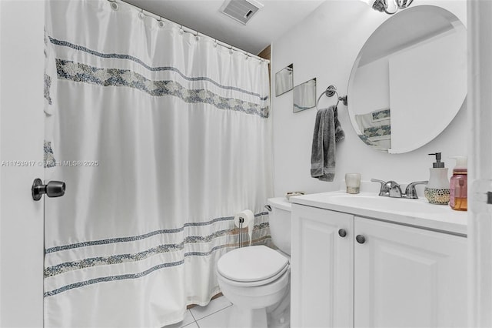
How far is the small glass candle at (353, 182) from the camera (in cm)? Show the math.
Opposite edges: (352, 173), (352, 194)
True size ≈ 11.9 cm
Apparent size = 194 - 173 = 21 px
Focal length ≈ 200 px
Depth = focal length × true size / apparent size = 200 × 11.9 / 21 = 113.3 cm
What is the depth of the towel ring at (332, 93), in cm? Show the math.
Opposite edges: (316, 100), (347, 100)
True size ≈ 21.1 cm
Apparent size = 347 - 316 = 31 px
Depth = focal length × true size / apparent size = 200 × 21.1 / 31 = 136.1 cm
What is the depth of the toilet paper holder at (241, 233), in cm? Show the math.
Opposite edges: (241, 216), (241, 247)
True size ≈ 25.1 cm
Apparent size = 247 - 216 = 31 px
Depth = focal length × true size / apparent size = 200 × 25.1 / 31 = 161.9 cm
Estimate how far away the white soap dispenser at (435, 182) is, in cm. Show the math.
Opposite edges: (437, 152), (437, 204)
True size ≈ 21.1 cm
Apparent size = 204 - 152 = 52 px
Depth = focal length × true size / apparent size = 200 × 21.1 / 52 = 81.2 cm
